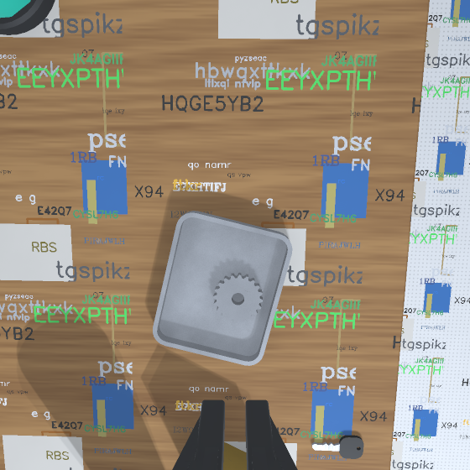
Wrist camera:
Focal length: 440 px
the key seen at (343, 446) lateral side vs the fingertips ... right
forward reach from the jaw tips to the key seen at (343, 446) ... 27.3 centimeters
tool-frame planar TCP move to pixel (279, 142) ... right by 3.8 centimeters, up by 7.6 centimeters
pixel (289, 395) along-axis distance ahead of gripper ... 27.9 centimeters
